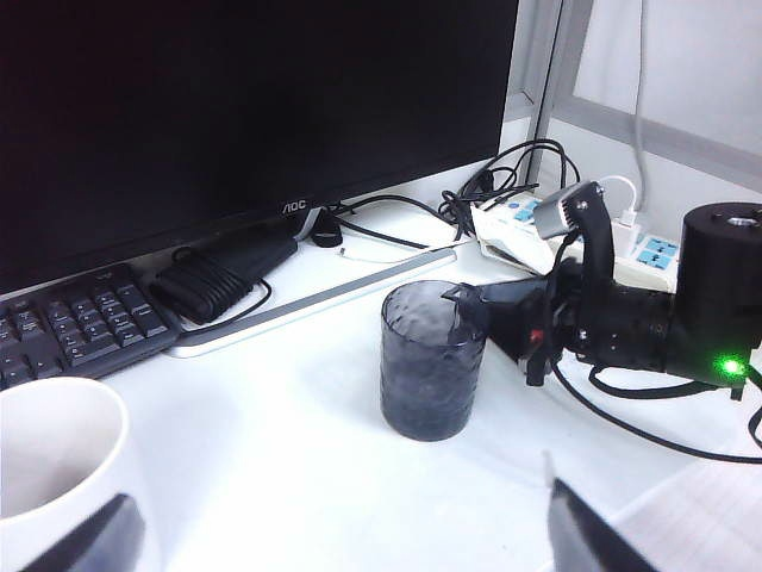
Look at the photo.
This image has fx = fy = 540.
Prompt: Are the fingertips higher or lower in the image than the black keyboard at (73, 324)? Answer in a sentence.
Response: In the image, the fingertips appear lower than the black keyboard at (73, 324).

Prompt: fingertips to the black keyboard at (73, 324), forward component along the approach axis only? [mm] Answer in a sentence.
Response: To be level with the black keyboard at (73, 324), the gripper must still advance 316 millimeters.

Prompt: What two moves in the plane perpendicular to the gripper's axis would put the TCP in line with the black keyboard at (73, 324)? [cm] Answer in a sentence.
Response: Aligning the claw with the black keyboard at (73, 324) in the gripper's frame takes 26.0 centimeters to the left and 16.9 centimeters down.

